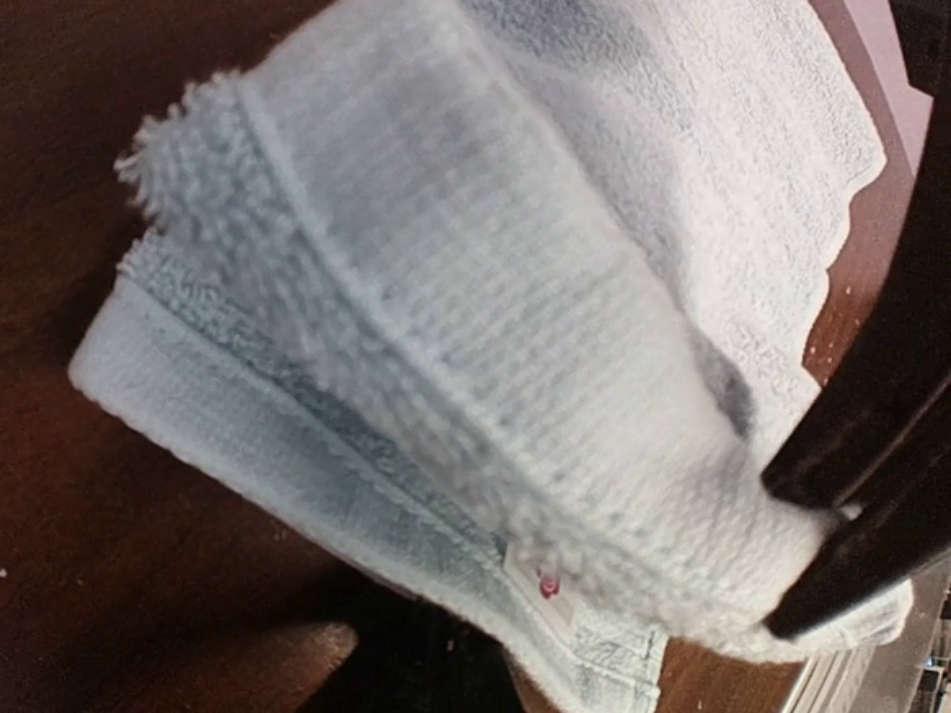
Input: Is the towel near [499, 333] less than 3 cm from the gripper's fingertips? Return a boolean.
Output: false
